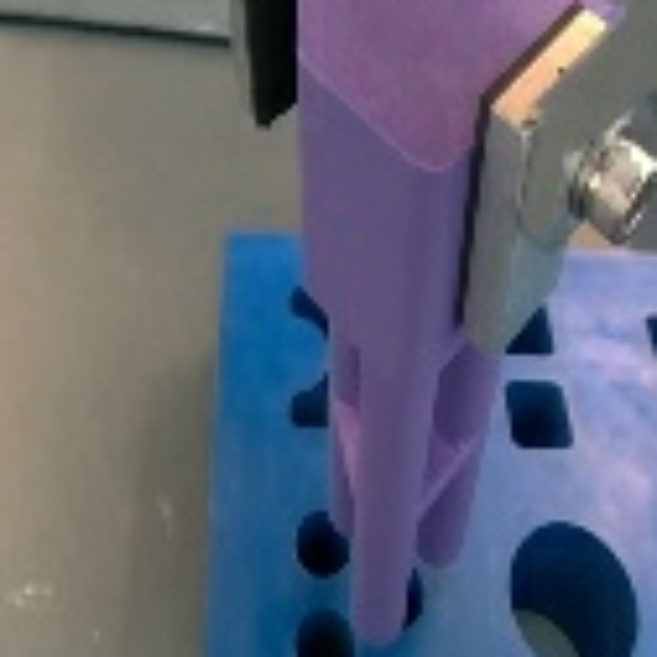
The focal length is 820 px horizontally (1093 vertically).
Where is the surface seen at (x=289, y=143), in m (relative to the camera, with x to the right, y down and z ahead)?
(-0.021, -0.074, 0.437)

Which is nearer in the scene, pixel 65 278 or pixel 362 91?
pixel 362 91

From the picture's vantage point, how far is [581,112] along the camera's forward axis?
114 millimetres

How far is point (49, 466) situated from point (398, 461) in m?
0.202

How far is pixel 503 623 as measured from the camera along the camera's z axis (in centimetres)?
25.8

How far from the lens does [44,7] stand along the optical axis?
0.465m

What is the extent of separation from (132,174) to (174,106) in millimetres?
46

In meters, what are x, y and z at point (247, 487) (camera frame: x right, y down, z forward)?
(-0.027, 0.040, 0.275)

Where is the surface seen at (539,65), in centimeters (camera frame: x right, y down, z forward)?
(3.2, -3.0, 12.1)

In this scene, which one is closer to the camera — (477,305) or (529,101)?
(529,101)

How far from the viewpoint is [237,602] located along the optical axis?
0.254 metres

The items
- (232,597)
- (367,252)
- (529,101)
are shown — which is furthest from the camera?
(232,597)

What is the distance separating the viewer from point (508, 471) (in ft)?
0.941

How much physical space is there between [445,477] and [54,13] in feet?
1.181

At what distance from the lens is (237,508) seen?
0.888 feet

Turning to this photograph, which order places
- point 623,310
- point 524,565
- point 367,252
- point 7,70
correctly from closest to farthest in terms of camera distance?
1. point 367,252
2. point 524,565
3. point 623,310
4. point 7,70

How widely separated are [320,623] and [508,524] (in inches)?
2.74

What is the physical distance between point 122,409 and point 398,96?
0.814ft

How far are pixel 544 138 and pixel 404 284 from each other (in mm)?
32

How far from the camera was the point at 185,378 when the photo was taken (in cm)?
35.7

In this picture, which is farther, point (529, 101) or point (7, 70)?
point (7, 70)

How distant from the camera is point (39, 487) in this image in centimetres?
32.5

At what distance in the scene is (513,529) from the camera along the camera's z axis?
27.5cm
